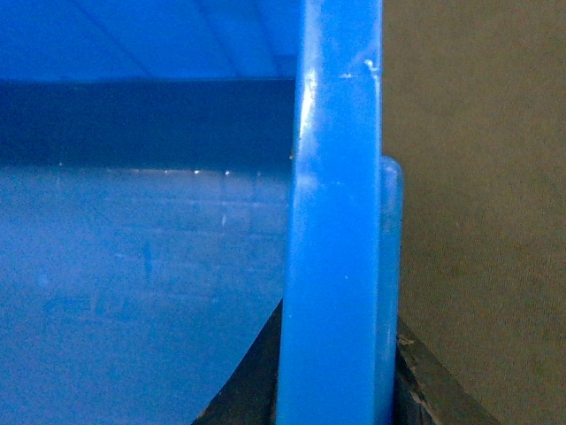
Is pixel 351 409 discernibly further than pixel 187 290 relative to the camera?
No

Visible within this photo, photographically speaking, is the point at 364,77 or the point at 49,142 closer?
the point at 364,77

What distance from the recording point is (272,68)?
0.210m

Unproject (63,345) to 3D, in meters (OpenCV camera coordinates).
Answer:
(-0.153, 0.086, 0.237)

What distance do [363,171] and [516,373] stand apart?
287 mm

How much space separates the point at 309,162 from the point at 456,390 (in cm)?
5.3

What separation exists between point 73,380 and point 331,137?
0.837 ft

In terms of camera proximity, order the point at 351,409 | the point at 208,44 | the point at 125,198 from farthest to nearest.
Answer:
1. the point at 125,198
2. the point at 208,44
3. the point at 351,409

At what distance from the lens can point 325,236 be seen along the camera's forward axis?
6.4cm

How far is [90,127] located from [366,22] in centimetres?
25.0

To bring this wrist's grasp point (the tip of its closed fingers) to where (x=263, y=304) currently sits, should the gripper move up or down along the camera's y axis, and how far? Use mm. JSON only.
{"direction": "down", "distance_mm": 30}

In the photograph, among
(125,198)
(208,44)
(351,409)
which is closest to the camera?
(351,409)

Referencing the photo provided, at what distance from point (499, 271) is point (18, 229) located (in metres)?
0.377

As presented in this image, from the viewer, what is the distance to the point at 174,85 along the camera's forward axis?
0.250 m

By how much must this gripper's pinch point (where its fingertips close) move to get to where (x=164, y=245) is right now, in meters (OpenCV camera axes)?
(-0.094, -0.005, 0.137)

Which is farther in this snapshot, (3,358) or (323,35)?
(3,358)

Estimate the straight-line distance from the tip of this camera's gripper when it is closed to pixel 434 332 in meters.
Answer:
0.224

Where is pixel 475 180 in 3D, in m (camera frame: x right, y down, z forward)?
(0.172, -0.036, 0.325)

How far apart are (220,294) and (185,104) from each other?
0.441ft

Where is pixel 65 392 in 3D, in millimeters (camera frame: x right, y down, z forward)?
(-149, 115, 232)

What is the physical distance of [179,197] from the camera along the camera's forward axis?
0.242m

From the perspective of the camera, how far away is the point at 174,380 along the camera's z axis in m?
0.223

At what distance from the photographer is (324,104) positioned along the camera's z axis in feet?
0.230

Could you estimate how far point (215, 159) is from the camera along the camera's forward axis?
0.796 ft

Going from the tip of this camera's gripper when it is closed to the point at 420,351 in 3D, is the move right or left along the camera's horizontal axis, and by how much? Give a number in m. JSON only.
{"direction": "right", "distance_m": 0.020}

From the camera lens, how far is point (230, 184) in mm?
239

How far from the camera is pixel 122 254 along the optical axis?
0.791 feet
